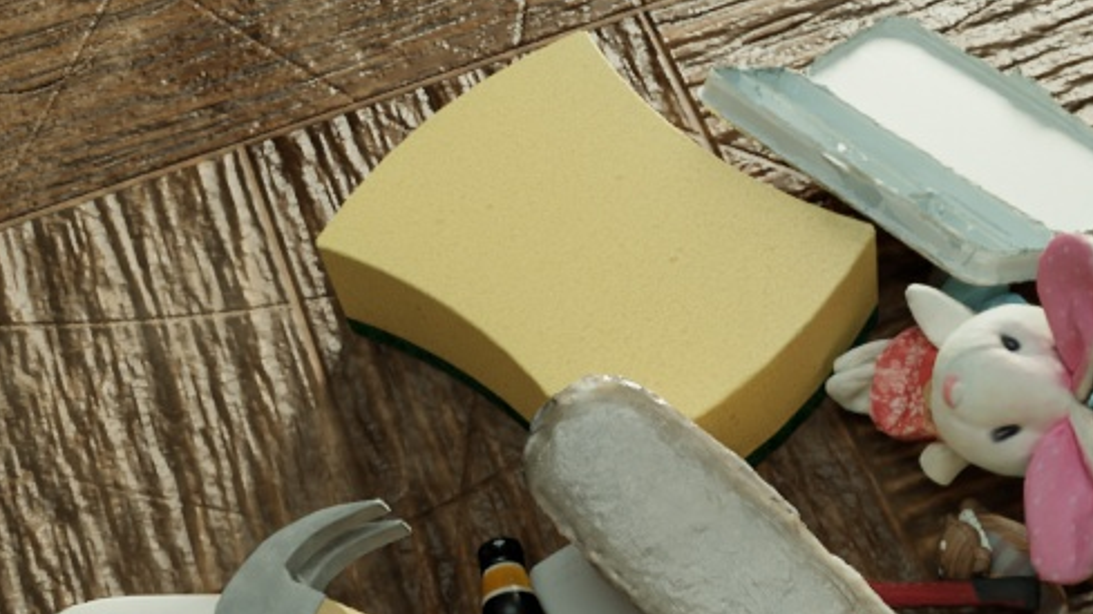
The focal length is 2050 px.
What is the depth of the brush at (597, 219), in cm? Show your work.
Opposite edges: (402, 141), (803, 414)
Real span parallel to the image plane ≈ 25.5 cm
Span in the image = sqrt((803 - 402)^2 + (414 - 141)^2) = 485 px
Distance from the camera = focal length * real span / span in the image = 2050 * 25.5 / 485 = 107.8 cm
